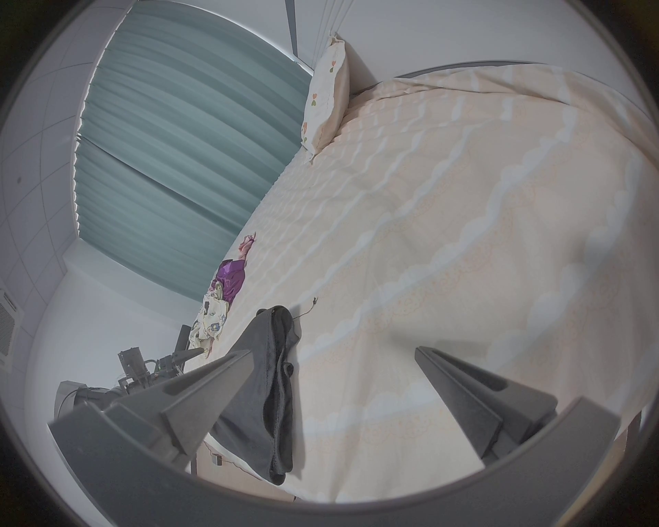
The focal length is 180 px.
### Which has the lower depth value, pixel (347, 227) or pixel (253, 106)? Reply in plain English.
Pixel (347, 227), by the look of it.

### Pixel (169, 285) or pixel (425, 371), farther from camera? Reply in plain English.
Pixel (169, 285), it's more distant.

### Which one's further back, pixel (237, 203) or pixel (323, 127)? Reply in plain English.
It would be pixel (237, 203).

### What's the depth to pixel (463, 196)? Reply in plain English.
12.2 centimetres.

